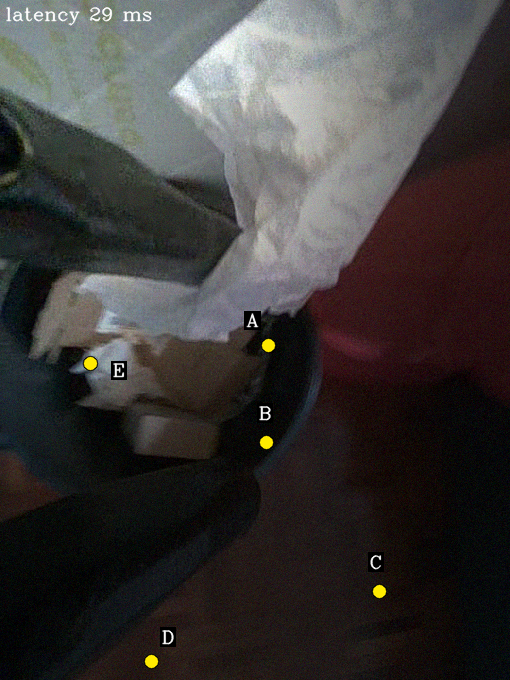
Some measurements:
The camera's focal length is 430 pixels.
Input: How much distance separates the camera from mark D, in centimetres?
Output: 66.5 centimeters
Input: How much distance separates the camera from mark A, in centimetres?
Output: 50.1 centimeters
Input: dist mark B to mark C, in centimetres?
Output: 55.8 centimeters
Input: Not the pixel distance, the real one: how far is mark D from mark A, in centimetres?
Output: 54.4 centimeters
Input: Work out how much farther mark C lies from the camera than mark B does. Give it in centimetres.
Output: 36.3 centimeters
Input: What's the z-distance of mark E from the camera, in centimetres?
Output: 50.1 centimeters
